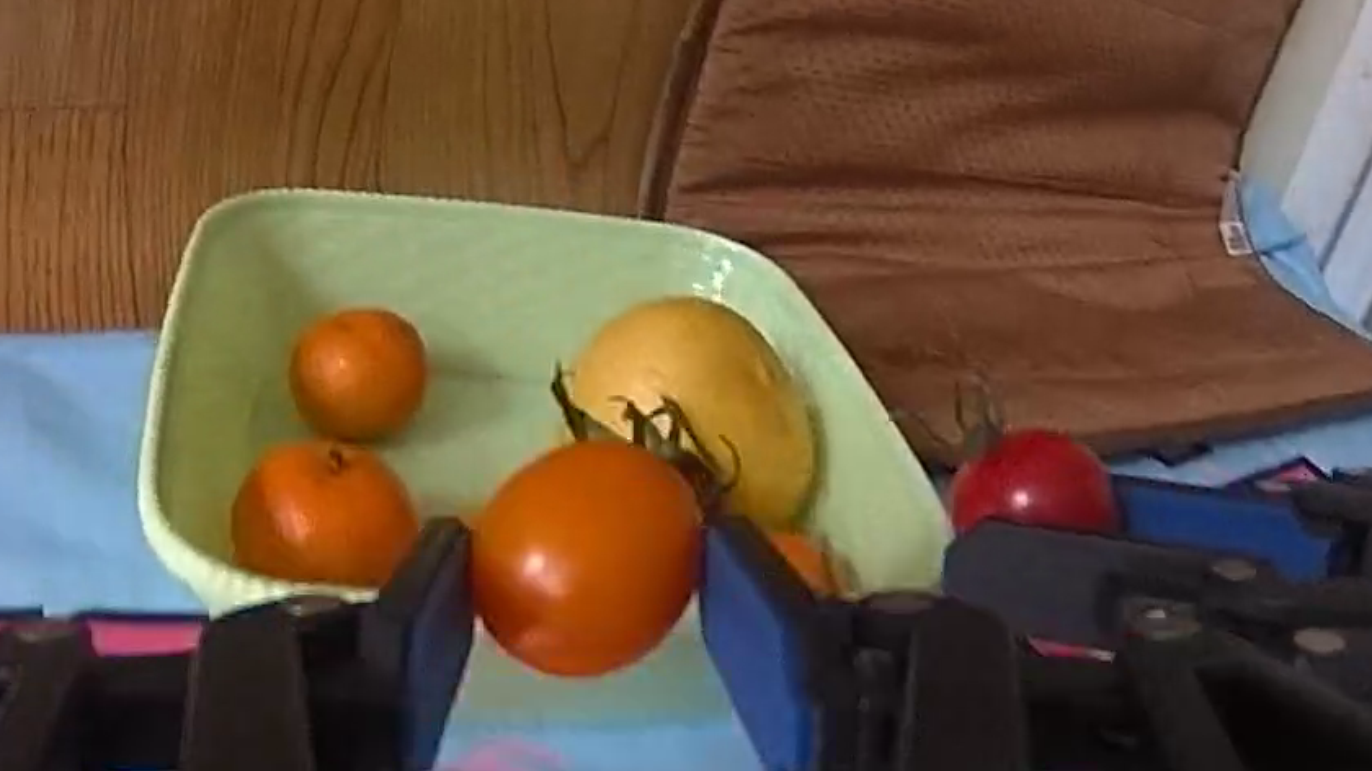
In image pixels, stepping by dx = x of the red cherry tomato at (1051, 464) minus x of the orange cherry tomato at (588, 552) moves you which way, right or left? right
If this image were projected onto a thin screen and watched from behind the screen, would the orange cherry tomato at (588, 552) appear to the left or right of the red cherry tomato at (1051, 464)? right
